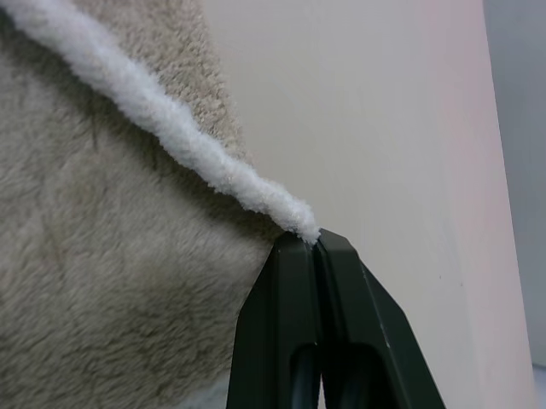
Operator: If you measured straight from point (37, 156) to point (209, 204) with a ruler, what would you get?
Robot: 37 mm.
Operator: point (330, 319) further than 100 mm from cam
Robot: No.
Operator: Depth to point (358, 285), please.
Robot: 67 mm.
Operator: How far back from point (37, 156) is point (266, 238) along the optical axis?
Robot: 21 mm.
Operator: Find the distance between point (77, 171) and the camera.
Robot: 70 mm.
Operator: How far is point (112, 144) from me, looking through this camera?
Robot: 70 mm.
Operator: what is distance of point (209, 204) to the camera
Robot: 82 mm.
